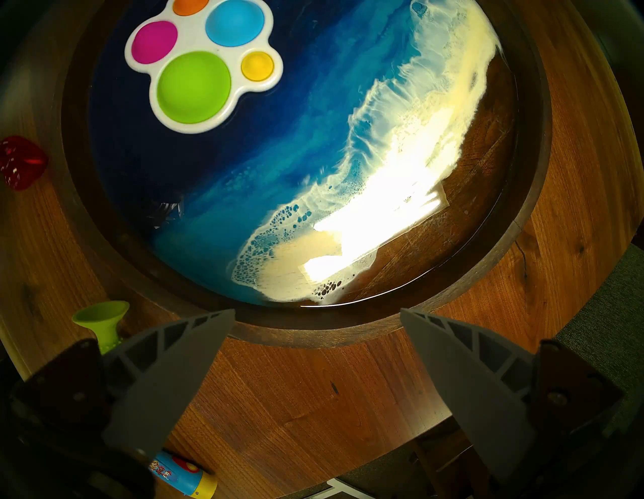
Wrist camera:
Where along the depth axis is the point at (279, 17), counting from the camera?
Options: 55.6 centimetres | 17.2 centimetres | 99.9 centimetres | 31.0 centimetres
17.2 centimetres

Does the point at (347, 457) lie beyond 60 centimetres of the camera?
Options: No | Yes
No

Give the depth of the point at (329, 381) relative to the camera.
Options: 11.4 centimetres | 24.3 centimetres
24.3 centimetres

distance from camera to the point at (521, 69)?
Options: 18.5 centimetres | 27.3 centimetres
18.5 centimetres

